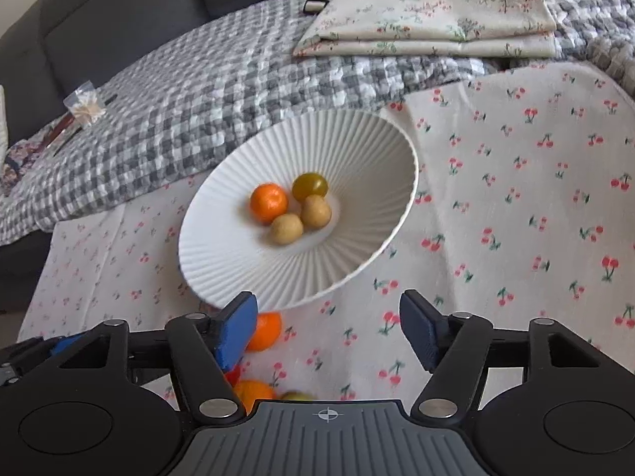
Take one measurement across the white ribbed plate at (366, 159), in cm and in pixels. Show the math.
Real span ≈ 21.0 cm
Edges: (189, 284), (406, 136)
Apparent span = √((406 − 189)² + (284 − 136)²) = 263 px
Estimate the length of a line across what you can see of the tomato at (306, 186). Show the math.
Real span ≈ 3.3 cm
Edges: (291, 191), (326, 181)
Apparent span = √((326 − 291)² + (191 − 181)²) = 36 px
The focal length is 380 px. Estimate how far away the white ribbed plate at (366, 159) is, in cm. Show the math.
Distance = focal length × real span / apparent span = 380 × 21.0 / 263 = 30.3 cm
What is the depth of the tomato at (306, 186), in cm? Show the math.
Distance = focal length × real span / apparent span = 380 × 3.3 / 36 = 34.8 cm
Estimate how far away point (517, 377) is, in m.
0.17
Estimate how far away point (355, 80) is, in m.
0.39
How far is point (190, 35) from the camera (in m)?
0.77
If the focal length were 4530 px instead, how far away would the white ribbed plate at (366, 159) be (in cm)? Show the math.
Distance = focal length × real span / apparent span = 4530 × 21.0 / 263 = 361.7 cm
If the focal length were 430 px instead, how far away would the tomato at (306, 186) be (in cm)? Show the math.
Distance = focal length × real span / apparent span = 430 × 3.3 / 36 = 39.4 cm
